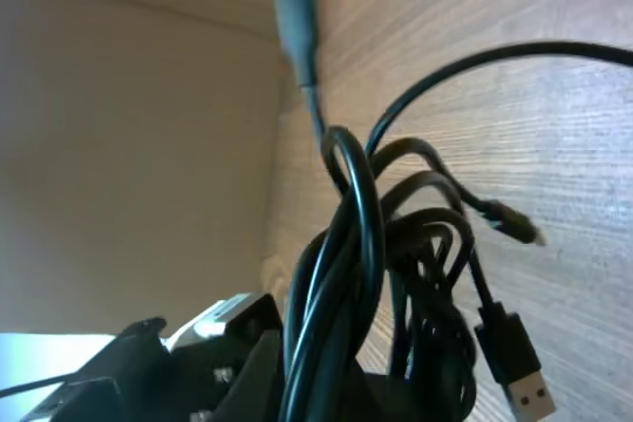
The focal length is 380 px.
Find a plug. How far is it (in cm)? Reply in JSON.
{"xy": [506, 347], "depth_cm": 11.9}
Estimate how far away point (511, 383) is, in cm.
11.6
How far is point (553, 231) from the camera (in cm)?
19.3
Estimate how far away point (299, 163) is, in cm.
64.2
